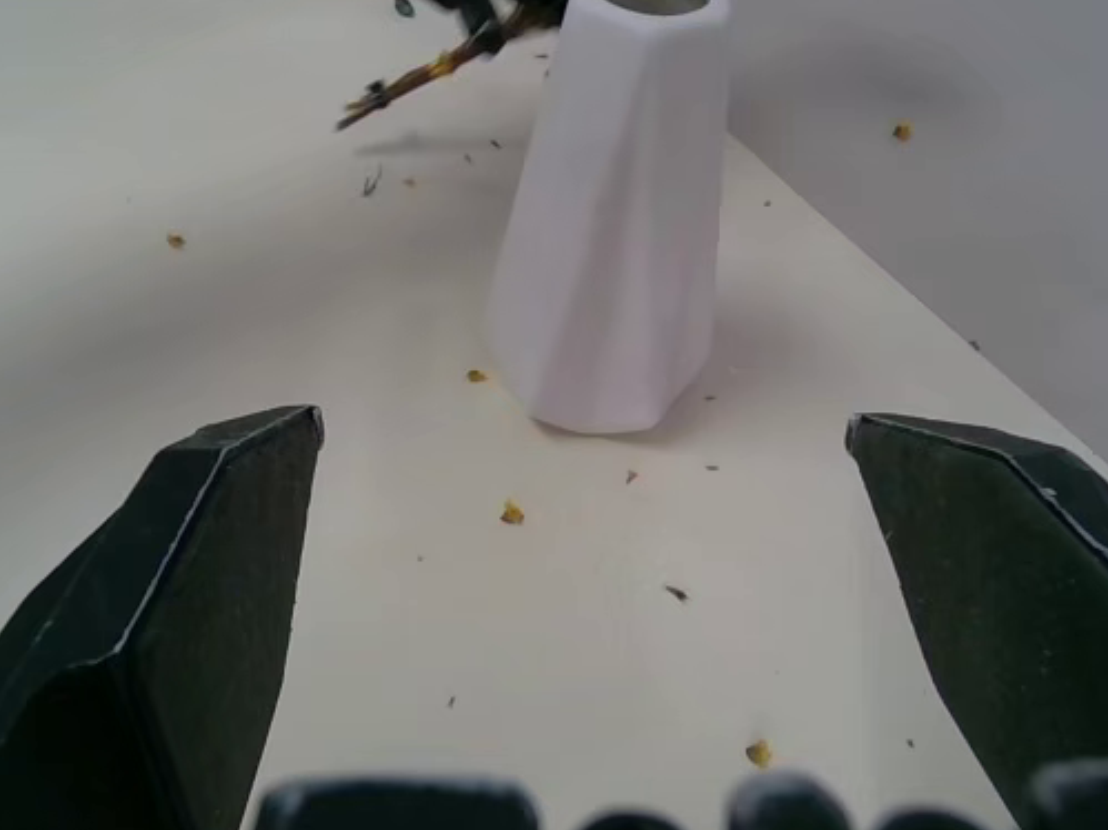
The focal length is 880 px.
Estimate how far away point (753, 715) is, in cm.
24.5
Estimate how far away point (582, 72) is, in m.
0.229
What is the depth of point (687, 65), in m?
0.223
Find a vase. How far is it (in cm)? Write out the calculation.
Position in the image: (605, 276)
Opposite edges: (517, 186), (719, 202)
Size in pixels = √((719 - 517)² + (202 - 186)²) = 203 px
Actual size ≈ 6.0 cm
Depth = focal length · actual size / size in pixels = 880 · 6.0 / 203 = 26.0 cm
